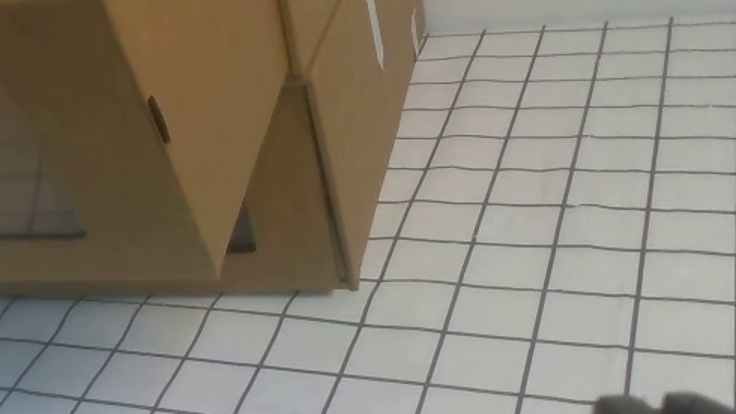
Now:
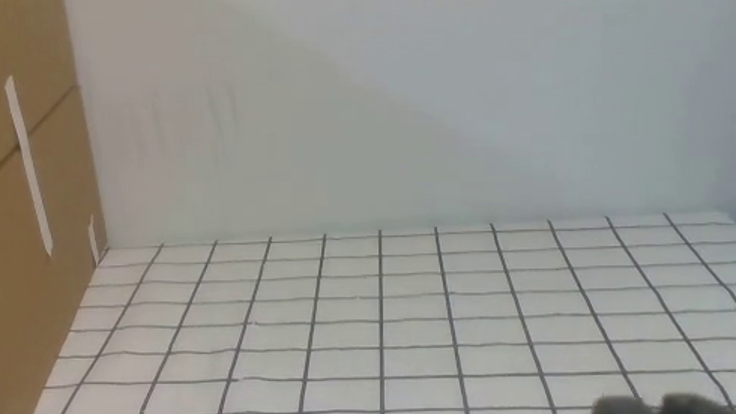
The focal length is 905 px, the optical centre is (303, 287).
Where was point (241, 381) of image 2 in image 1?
[576, 208]
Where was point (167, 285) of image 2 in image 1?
[492, 84]
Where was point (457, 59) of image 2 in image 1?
out of view
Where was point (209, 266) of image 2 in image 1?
[537, 60]
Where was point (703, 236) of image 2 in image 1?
out of view
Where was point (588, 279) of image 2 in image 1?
out of view
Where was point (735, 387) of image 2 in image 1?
out of view
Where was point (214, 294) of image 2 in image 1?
[543, 97]
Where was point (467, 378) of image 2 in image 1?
out of view
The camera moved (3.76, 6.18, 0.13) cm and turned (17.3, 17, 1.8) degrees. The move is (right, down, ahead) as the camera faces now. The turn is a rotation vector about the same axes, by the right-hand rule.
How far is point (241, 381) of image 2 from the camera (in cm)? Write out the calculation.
In image 1: (576, 208)
Lens distortion: small
With the camera's turn undone = (576, 208) rotated by (-17.3, -17, -1.8) degrees = (302, 480)
Shift in y = 480 − 381 = 99 px
Pixels from centre = 480 − 287 = 193 px
Depth = (focal length × move down − pixels from centre × move ahead) / shift = (905 × 6.18 − 193 × 0.13) / 99 = (5592.9 − 25.09) / 99 = 5567.81 / 99 = 56.2 cm
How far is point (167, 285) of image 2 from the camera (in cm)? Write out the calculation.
In image 1: (492, 84)
Lens distortion: small
With the camera's turn undone = (492, 84) rotated by (-17.3, -17, -1.8) degrees = (216, 362)
Shift in y = 362 − 285 = 77 px
Pixels from centre = 362 − 287 = 75 px
Depth = (focal length × move down − pixels from centre × move ahead) / shift = (905 × 6.18 − 75 × 0.13) / 77 = (5592.9 − 9.75) / 77 = 5583.15 / 77 = 72.5 cm
